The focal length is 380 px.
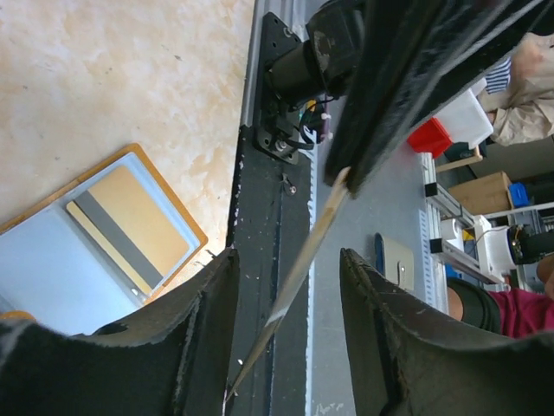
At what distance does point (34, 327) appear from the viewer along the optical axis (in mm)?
37

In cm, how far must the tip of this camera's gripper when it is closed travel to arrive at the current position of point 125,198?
18.2

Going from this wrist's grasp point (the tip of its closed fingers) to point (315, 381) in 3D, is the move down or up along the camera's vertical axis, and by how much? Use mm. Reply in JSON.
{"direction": "down", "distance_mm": 173}

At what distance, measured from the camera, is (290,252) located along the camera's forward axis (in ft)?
1.372

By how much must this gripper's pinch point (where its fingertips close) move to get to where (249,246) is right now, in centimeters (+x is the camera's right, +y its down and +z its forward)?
(-3.2, 2.0, 23.0)

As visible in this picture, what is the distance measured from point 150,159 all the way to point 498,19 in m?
0.278

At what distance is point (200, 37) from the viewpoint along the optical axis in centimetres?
39.1

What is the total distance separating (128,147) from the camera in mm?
299

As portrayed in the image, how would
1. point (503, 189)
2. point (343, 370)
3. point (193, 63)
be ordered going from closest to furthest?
1. point (193, 63)
2. point (343, 370)
3. point (503, 189)

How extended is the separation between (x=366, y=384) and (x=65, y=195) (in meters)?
0.235

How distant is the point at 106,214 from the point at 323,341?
28.5cm

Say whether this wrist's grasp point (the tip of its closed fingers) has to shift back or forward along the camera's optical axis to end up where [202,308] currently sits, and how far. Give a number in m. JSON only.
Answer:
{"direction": "back", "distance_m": 0.060}

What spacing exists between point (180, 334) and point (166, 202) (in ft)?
0.829

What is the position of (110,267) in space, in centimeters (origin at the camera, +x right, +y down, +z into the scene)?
(-11.6, 4.1, 26.4)

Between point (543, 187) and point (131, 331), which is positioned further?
point (543, 187)

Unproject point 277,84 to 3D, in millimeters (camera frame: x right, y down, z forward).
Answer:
(1, -144, 437)

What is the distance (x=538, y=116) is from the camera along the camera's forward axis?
4.090 ft

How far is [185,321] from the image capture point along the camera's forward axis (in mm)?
79

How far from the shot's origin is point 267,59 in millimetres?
453

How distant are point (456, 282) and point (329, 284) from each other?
47.7 cm

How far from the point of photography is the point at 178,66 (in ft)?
1.184

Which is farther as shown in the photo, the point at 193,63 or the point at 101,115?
the point at 193,63

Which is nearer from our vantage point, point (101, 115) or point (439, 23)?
point (439, 23)

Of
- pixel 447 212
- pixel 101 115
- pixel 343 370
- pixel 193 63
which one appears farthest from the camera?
pixel 447 212

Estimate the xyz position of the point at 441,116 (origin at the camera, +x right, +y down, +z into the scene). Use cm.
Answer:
(30.5, -17.0, 68.3)

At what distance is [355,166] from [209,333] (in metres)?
0.057

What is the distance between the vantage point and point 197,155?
0.356 metres
